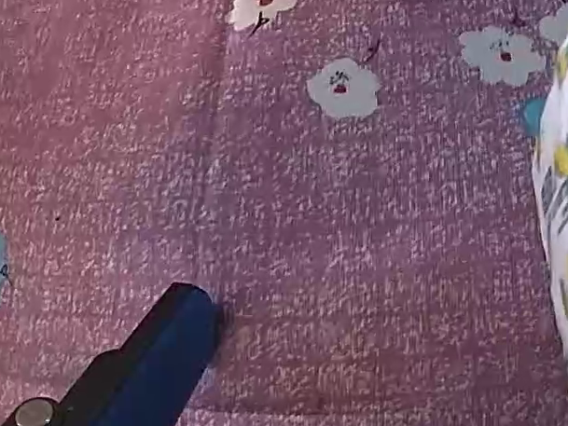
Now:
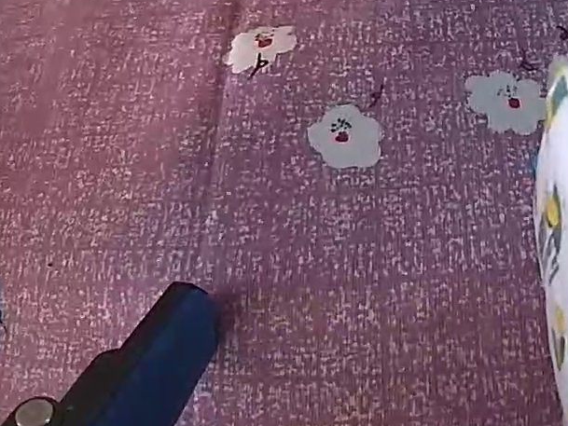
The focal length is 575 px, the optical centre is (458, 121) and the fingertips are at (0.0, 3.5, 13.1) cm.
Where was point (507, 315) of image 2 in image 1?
[498, 256]
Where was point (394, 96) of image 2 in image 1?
[390, 50]
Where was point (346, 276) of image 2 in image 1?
[344, 220]
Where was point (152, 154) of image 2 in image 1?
[157, 108]
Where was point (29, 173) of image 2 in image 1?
[35, 132]
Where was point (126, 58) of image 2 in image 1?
[131, 20]
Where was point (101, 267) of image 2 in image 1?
[107, 219]
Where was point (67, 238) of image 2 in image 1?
[74, 192]
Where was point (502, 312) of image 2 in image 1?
[493, 254]
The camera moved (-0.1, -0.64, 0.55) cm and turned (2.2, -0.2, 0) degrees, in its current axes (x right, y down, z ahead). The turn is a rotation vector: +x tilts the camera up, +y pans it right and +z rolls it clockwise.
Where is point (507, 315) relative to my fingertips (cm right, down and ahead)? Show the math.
In image 1: (498, 256)
Lens distortion: too large to triangulate
Depth: about 11.2 cm
Right of the camera = (x - centre x) * depth / focal length = (507 - 458) * 11.2 / 575 = 1.0 cm
Down from the camera = (y - centre y) * depth / focal length = (315 - 121) * 11.2 / 575 = 3.8 cm
Offset = (right, down, depth) - fingertips = (1.0, 3.8, 11.2) - (0.0, 3.5, 13.1) = (1.0, 0.3, -1.9) cm
Is that point where the fingertips would close? yes
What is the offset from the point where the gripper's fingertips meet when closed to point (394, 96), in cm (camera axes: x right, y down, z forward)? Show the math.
In image 1: (390, 50)
Lens distortion: small
Without the rotation = (390, 50) rotated by (-2.2, 0.2, 0) degrees = (392, 72)
Disparity in y = 72 - 96 = -24 px
Pixels from centre = 72 - 121 = -49 px
Depth = (focal length * move down - pixels from centre * move ahead) / disparity = (575 * (-0.64) - (-49) * 0.55) / (-24) = (-368 - (-26.95)) / (-24) = -341.05 / (-24) = 14.2 cm
Right of the camera = (x - centre x) * depth / focal length = (394 - 458) * 14.2 / 575 = -1.6 cm
Down from the camera = (y - centre y) * depth / focal length = (96 - 121) * 14.2 / 575 = -0.6 cm
Offset = (right, down, depth) - fingertips = (-1.6, -0.6, 14.2) - (0.0, 3.5, 13.1) = (-1.6, -4.1, 1.1) cm
Is that point where the fingertips would close? no
